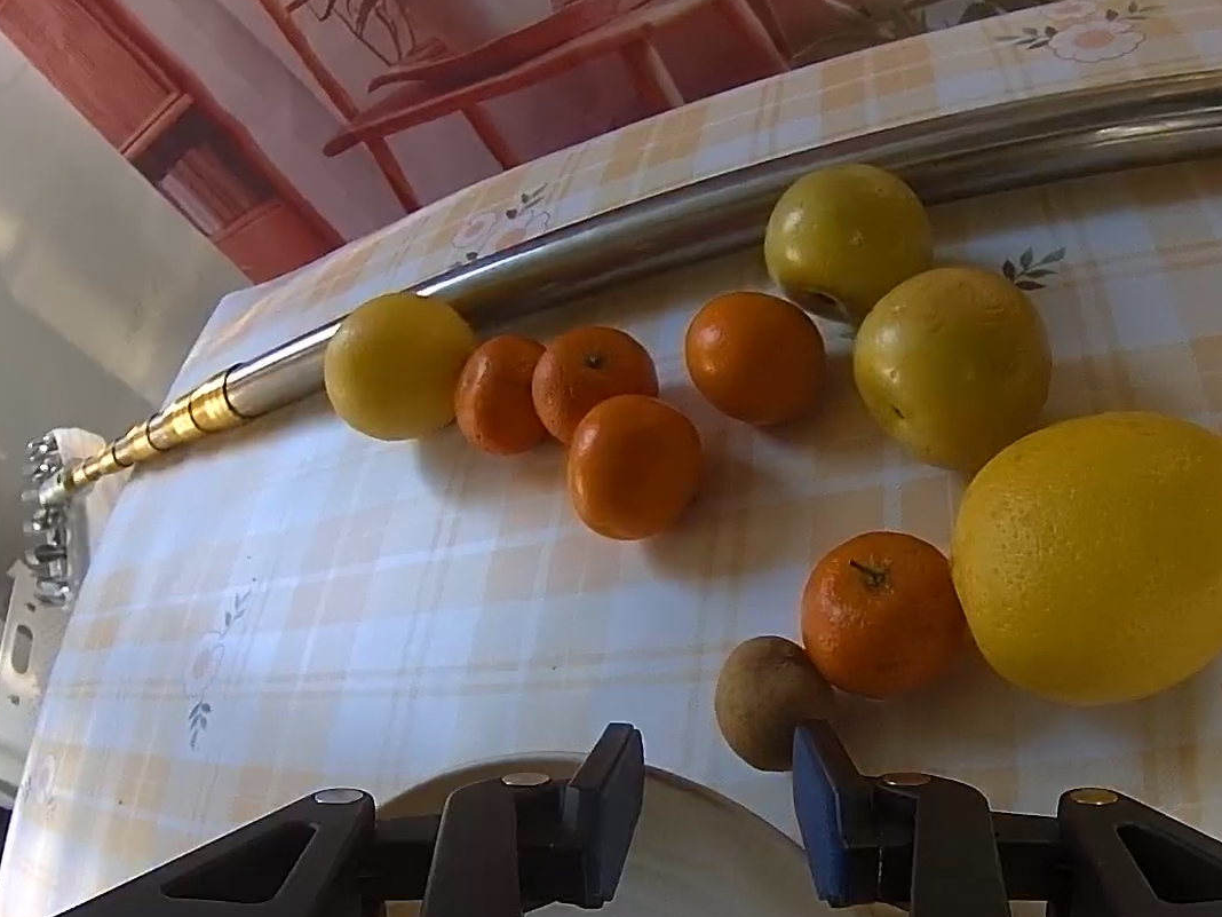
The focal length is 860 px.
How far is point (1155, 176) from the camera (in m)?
0.223
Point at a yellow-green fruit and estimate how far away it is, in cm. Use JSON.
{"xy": [1115, 543], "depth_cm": 13.2}
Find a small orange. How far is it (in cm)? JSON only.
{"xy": [753, 347], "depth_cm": 22.3}
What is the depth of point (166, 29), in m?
0.596
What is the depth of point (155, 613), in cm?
35.9
